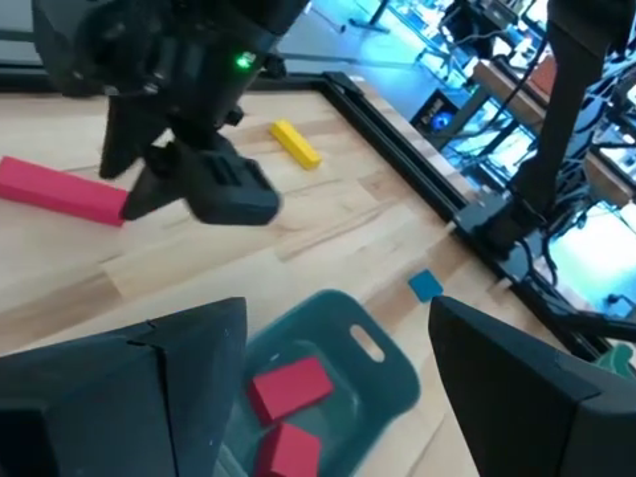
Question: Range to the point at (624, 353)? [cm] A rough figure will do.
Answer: 55 cm

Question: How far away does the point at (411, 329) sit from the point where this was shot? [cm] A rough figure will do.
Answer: 44 cm

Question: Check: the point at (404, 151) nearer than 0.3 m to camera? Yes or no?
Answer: no

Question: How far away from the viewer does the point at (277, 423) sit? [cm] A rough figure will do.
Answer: 29 cm

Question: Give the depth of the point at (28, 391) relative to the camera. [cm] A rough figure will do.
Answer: 4 cm

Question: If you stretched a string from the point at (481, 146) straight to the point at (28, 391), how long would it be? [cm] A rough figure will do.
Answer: 303 cm

